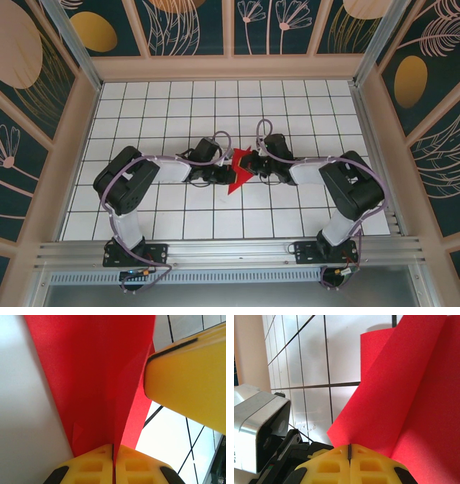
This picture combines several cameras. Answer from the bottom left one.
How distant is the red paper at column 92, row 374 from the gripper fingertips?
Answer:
2.1 inches
